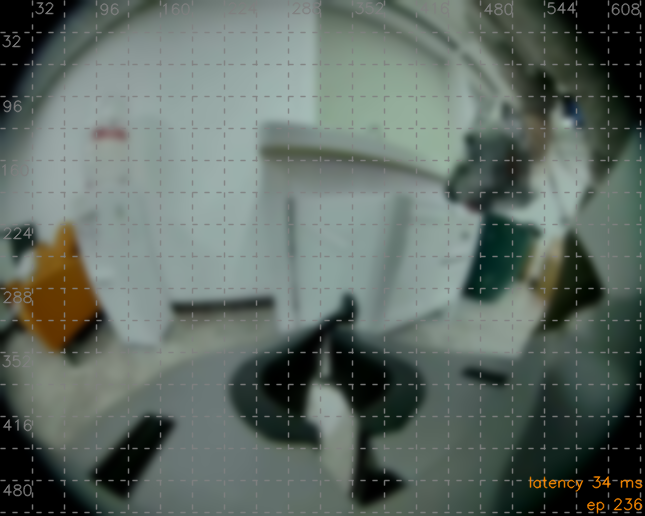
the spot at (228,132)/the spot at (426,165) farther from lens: The spot at (228,132)
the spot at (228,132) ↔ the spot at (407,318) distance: 124.0 cm
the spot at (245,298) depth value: 90.6 cm
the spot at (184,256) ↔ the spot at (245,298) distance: 45.4 cm
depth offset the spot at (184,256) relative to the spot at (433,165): 35.7 cm
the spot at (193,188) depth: 60.1 cm
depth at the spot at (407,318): 61.3 cm
